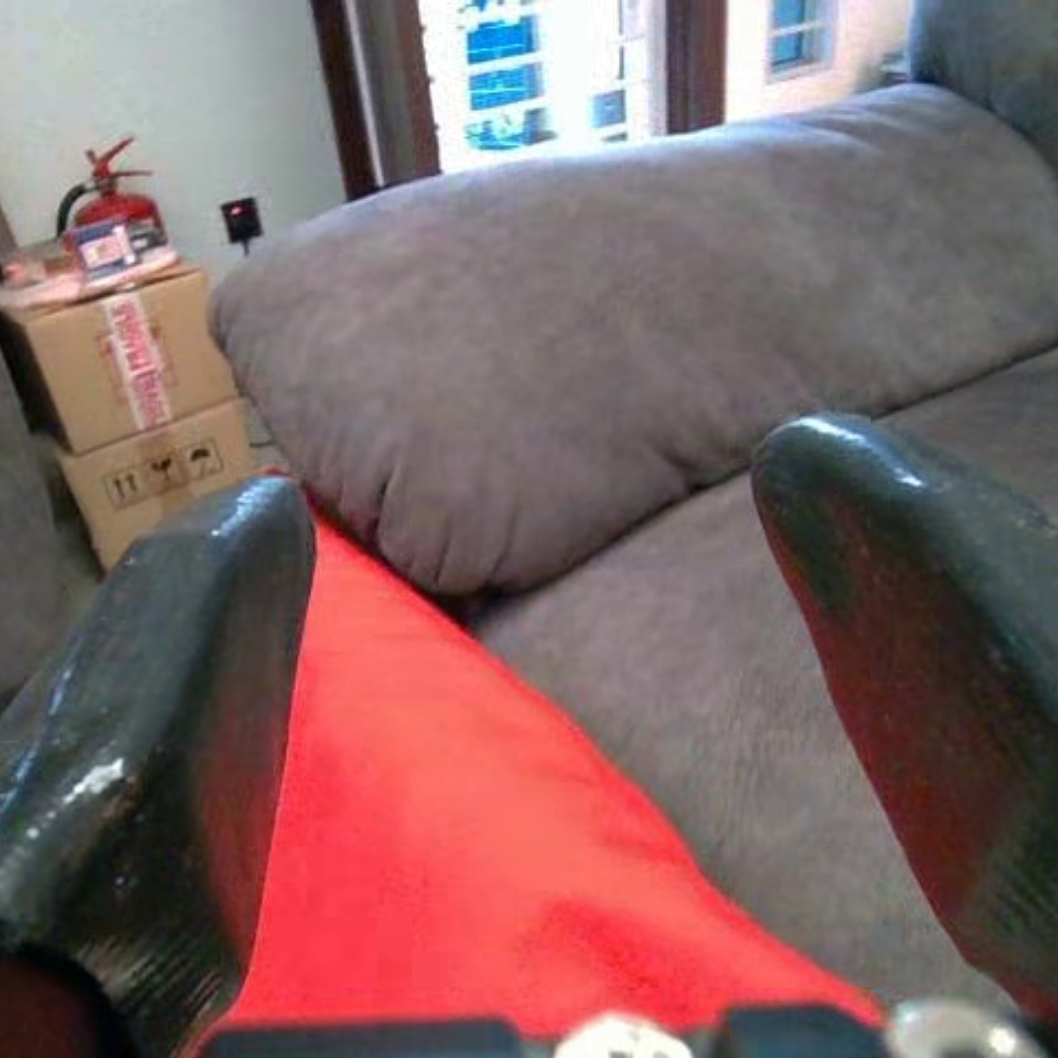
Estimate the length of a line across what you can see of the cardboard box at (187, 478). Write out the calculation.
Physical size ≈ 22.6 cm
Endpoints: (80, 510), (252, 460)
Apparent size = √((252 - 80)² + (510 - 460)²) = 179 px
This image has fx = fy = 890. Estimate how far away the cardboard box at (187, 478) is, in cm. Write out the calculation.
Distance = focal length · physical size / apparent size = 890 · 22.6 / 179 = 112.4 cm
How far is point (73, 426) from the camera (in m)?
1.081
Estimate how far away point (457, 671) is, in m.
0.336
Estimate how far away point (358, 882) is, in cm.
28.4
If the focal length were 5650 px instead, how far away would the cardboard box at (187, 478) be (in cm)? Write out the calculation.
Distance = focal length · physical size / apparent size = 5650 · 22.6 / 179 = 713.4 cm
